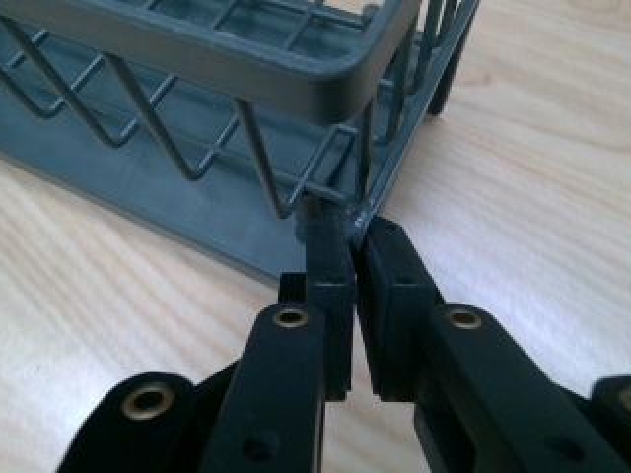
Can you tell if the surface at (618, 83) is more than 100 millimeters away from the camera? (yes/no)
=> yes
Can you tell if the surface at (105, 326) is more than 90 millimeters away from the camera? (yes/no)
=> yes
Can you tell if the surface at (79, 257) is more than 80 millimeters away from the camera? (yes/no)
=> yes
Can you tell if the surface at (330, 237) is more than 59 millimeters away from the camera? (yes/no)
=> yes
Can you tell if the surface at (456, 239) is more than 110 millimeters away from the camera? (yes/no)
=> yes
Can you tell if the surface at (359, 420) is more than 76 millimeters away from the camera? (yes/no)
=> yes
